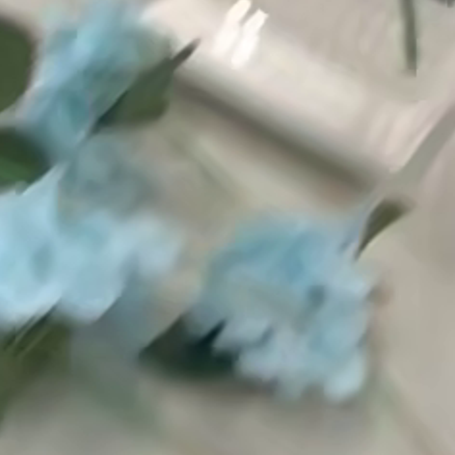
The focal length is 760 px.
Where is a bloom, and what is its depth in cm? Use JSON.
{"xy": [292, 305], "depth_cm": 41.1}
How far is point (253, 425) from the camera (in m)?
0.425
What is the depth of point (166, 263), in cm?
38.0
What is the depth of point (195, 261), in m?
0.512
